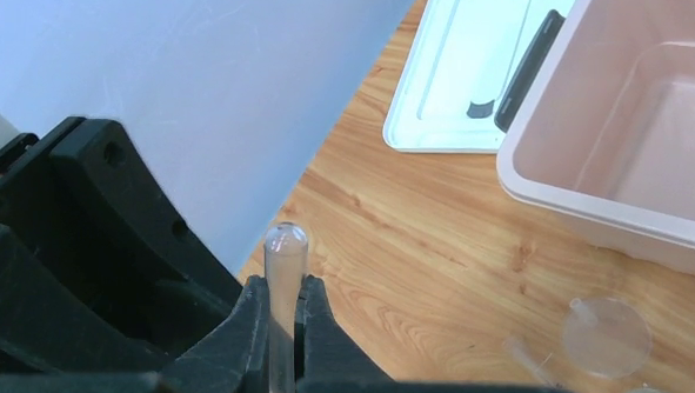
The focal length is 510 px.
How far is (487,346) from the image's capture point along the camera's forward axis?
0.452 metres

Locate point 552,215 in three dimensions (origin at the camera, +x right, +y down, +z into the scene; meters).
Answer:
(0.186, 0.018, 0.476)

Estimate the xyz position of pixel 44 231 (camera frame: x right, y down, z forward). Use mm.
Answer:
(-85, 10, 135)

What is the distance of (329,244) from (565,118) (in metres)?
0.307

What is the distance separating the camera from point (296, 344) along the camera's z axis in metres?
0.095

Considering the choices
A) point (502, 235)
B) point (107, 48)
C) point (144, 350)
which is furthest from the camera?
point (107, 48)

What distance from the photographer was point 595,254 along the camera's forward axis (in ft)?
1.439

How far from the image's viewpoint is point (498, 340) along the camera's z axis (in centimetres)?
45.0

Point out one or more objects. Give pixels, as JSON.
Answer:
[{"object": "tube", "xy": [286, 250]}]

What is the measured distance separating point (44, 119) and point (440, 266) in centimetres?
43.4

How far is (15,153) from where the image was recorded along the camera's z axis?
0.141 metres

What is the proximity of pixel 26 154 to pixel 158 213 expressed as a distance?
0.039 m

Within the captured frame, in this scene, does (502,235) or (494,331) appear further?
(502,235)

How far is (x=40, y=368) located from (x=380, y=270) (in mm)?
453

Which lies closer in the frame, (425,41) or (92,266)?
(92,266)

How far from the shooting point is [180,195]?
638mm

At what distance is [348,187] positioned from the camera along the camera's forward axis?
0.634 m

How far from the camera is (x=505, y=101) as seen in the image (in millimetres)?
394
